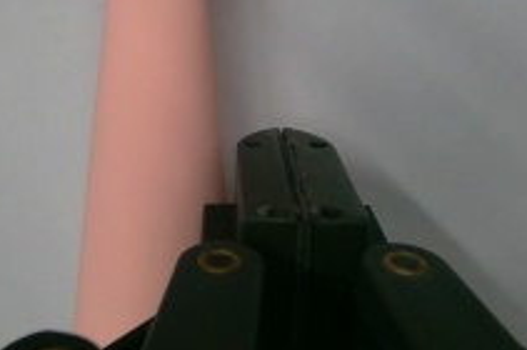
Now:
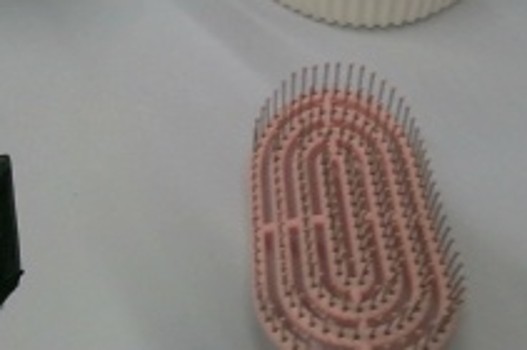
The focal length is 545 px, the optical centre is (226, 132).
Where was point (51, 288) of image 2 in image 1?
out of view
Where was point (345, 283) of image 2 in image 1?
out of view
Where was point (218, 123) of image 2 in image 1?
out of view
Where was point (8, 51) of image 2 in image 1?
out of view
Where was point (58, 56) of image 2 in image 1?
out of view
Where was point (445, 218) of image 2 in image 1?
out of view
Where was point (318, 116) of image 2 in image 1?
out of view
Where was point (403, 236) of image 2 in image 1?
out of view
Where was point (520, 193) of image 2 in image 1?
out of view
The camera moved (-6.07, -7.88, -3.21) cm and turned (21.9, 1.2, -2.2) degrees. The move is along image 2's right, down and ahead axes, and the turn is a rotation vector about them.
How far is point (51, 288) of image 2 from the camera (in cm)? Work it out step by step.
Same point in image 1: out of view, so can't triangulate
Estimated depth: about 21.7 cm
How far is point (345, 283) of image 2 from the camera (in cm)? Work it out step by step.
Same point in image 1: out of view, so can't triangulate
Estimated depth: about 18.9 cm
